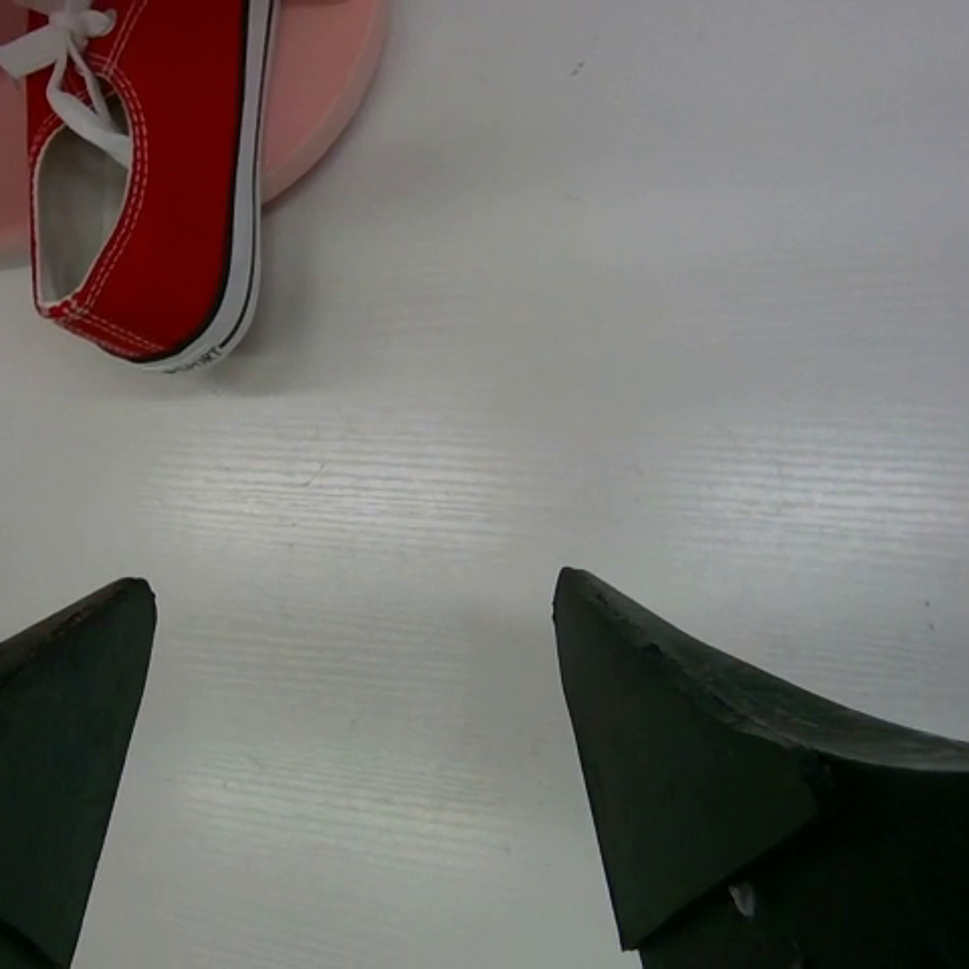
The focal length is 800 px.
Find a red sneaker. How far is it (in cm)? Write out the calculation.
Location: (144, 89)
Edges: (33, 185), (259, 185)
Size in pixels = 259 - 33 = 226 px
Actual size ≈ 7.7 cm
Depth = focal length * actual size / size in pixels = 800 * 7.7 / 226 = 27.3 cm
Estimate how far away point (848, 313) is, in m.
0.268
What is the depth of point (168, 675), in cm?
32.9
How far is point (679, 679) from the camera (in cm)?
9.2
